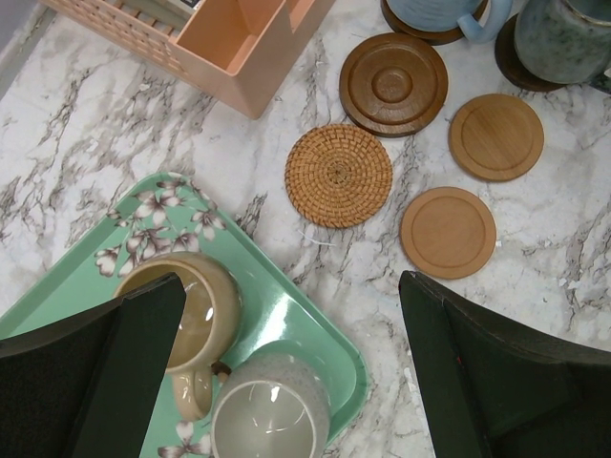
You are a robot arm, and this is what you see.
<question>Ignoring left-right and up-down, how far ahead of the fingers along the gripper's axis is the coaster at (x=338, y=174)?
Options: 46.5 centimetres | 30.8 centimetres | 20.4 centimetres | 13.5 centimetres</question>
<answer>20.4 centimetres</answer>
<question>How far forward of the tool tip is the light blue cup at (x=423, y=14), along the tool axis?
Options: 9.6 centimetres | 55.8 centimetres | 17.3 centimetres | 31.1 centimetres</question>
<answer>31.1 centimetres</answer>
<question>Could you tell me how far to the left or right the peach desk organizer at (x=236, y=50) is from the fingers?
Options: 6.8 centimetres left | 6.8 centimetres right</question>
<answer>6.8 centimetres left</answer>
<question>How far should I advance the hand so its fingertips are level with the peach desk organizer?
Options: 14.8 centimetres | 32.5 centimetres | 71.3 centimetres | 156.4 centimetres</question>
<answer>32.5 centimetres</answer>
<question>Is the tan cup at (x=221, y=320) less than 20 centimetres from where the fingers end?
Options: No | Yes</question>
<answer>Yes</answer>
<question>How far forward, along the gripper's axis, is the mint-green tray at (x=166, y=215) from the tips of the jaws?
Options: 8.8 centimetres | 18.1 centimetres</question>
<answer>18.1 centimetres</answer>
